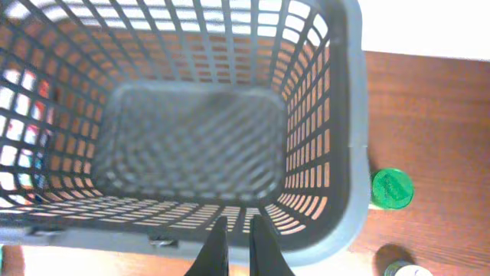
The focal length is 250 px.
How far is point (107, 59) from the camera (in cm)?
42.6
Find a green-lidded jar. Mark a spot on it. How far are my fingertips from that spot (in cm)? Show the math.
Where the fingertips would meet: at (242, 228), depth ≈ 9.5 cm
Green-lidded jar: at (392, 184), depth ≈ 39.6 cm
Ahead = object depth - fingertip depth = 39.6 - 9.5 = 30.1 cm
Right of the fingertips ≈ 24.0 cm
Down from the fingertips ≈ 4.1 cm
Straight-line distance = √(ahead² + right² + down²) = √(30.1² + 24.0² + 4.1²) = 38.7 cm
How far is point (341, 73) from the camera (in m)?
0.238
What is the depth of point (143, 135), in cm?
48.2
